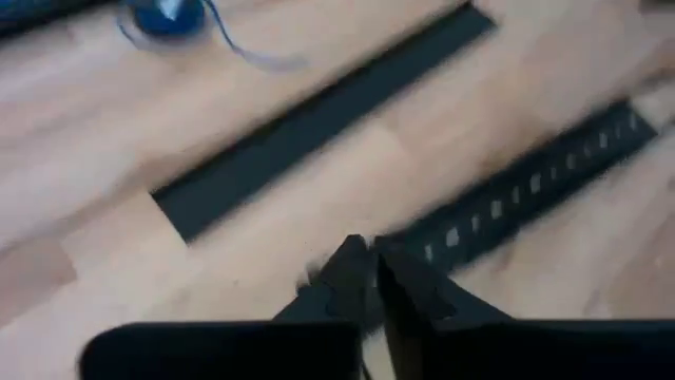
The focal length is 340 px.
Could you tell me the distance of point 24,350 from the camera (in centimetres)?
21.0

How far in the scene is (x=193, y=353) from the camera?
0.116 feet

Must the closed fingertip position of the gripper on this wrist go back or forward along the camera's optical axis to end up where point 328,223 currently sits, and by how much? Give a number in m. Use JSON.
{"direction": "forward", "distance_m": 0.159}

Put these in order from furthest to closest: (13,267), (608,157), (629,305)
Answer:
1. (608,157)
2. (629,305)
3. (13,267)

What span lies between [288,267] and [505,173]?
20.9 cm

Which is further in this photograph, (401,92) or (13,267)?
(401,92)

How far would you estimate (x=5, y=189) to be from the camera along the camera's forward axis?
0.808 ft

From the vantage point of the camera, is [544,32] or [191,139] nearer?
[191,139]

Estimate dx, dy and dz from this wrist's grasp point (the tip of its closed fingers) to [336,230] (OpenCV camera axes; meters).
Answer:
(-0.013, 0.010, 0.158)

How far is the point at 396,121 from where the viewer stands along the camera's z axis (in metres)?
0.315

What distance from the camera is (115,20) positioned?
0.318 m

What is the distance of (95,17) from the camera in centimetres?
31.7

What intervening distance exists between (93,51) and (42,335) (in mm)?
237

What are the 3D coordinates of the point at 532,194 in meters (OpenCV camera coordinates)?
(0.171, 0.001, 0.302)

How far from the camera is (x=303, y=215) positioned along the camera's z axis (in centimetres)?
26.8

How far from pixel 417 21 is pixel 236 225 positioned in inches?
11.32

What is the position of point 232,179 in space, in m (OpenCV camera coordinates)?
(-0.086, -0.011, 0.272)

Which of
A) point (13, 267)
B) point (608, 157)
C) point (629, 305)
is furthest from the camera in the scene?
point (608, 157)

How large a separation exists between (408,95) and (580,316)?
0.774 feet

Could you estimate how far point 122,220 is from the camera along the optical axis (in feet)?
0.817

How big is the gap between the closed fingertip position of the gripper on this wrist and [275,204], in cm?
17.1

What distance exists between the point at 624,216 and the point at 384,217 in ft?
0.725

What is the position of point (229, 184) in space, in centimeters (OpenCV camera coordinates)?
(-8.8, -0.7, 27.0)

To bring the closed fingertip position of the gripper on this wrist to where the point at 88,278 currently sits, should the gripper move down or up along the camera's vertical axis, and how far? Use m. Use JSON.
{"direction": "down", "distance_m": 0.039}

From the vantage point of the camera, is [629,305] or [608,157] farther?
[608,157]

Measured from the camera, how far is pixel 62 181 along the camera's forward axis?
25.4 centimetres

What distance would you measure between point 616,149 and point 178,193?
407 millimetres
